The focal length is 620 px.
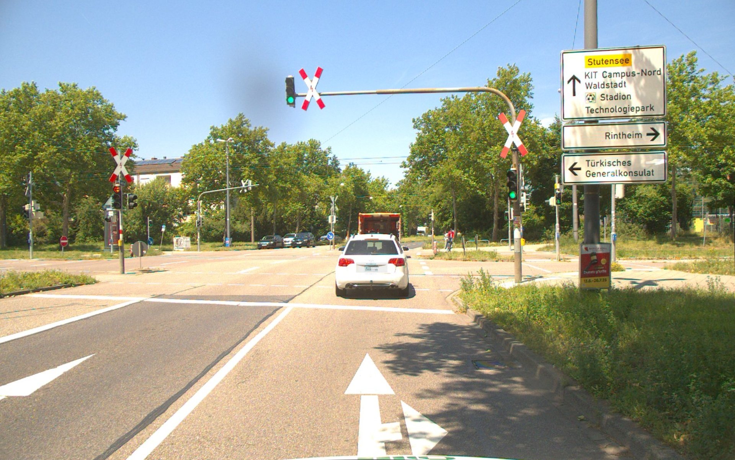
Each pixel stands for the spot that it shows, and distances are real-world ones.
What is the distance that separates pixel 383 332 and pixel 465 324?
1659 mm

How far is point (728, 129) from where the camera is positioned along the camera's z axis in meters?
48.6

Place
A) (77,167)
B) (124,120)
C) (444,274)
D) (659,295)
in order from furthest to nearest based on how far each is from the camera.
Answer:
(124,120) > (77,167) > (444,274) > (659,295)

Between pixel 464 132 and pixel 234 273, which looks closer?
pixel 234 273

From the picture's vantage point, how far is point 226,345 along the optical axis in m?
8.35

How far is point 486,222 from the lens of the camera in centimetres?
6915

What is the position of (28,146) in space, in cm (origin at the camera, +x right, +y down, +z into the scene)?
(-3295, -726, 5912)

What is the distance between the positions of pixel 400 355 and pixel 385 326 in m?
2.35

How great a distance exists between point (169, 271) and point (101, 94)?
46.5 m

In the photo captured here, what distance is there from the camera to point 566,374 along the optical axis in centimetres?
617

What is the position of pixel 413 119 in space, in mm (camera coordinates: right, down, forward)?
(4202, -10752, 65443)

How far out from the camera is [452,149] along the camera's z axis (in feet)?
201

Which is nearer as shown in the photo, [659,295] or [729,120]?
[659,295]

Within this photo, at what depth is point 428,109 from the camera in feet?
218

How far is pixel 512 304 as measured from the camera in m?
11.3

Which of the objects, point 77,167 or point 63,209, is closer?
point 77,167

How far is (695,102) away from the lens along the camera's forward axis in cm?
4520

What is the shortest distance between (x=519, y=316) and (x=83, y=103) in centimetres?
6057

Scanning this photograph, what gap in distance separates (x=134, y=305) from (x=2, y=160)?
178 ft

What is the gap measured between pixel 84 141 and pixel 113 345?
2298 inches

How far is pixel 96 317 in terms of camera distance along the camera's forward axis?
1112cm

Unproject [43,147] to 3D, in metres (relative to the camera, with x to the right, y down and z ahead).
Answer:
(-31.10, -7.08, 58.31)

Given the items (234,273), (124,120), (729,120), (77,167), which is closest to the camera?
(234,273)
